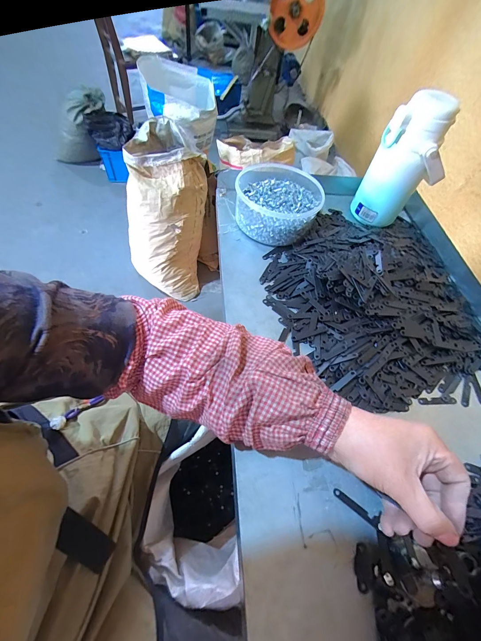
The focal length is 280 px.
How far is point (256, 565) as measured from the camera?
0.798 ft

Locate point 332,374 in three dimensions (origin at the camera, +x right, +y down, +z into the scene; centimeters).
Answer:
(11.6, 6.8, 34.9)

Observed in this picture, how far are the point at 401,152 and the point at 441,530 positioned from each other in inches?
19.72

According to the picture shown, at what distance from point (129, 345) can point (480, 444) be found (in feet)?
1.360

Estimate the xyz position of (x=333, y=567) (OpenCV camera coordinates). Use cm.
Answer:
(8.4, 22.2, 24.9)

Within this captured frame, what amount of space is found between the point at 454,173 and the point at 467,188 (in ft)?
0.401

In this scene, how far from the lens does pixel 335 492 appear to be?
0.282 m

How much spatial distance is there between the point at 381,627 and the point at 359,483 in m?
0.103

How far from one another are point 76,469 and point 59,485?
0.462ft

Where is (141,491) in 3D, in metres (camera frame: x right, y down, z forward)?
(-0.174, 0.301, 0.488)

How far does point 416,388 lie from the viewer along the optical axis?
355 mm

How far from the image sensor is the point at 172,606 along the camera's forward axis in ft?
1.300

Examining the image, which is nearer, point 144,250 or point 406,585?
point 406,585

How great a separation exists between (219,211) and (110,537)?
529mm

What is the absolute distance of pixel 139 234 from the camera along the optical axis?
125.9 centimetres

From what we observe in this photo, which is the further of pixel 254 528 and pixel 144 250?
pixel 144 250

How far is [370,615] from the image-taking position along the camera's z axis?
0.773ft

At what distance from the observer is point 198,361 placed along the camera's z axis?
0.872ft

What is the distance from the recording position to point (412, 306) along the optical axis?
398mm

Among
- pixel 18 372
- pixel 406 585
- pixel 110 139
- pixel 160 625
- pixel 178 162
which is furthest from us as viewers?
pixel 110 139

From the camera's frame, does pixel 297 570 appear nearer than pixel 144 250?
Yes

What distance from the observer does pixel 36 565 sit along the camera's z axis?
0.725 ft

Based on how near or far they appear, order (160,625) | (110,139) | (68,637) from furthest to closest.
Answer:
(110,139)
(160,625)
(68,637)
